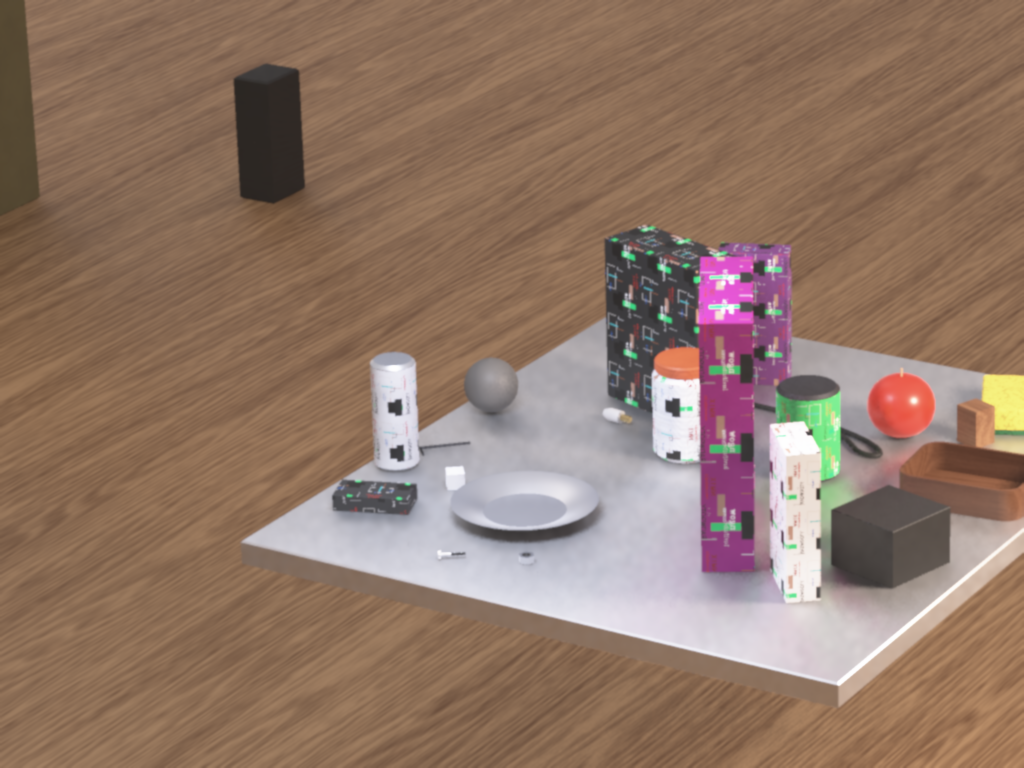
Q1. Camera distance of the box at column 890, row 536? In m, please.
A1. 4.29 meters

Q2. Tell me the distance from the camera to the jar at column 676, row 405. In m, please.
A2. 4.63 meters

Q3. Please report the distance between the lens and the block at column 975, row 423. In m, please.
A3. 4.66 meters

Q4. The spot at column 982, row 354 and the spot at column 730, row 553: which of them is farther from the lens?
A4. The spot at column 982, row 354

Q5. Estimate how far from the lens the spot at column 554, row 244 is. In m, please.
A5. 7.53 meters

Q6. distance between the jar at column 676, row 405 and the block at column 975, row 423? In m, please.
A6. 0.36 meters

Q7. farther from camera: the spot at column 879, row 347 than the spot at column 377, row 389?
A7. Yes

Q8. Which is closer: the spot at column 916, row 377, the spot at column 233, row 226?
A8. The spot at column 916, row 377

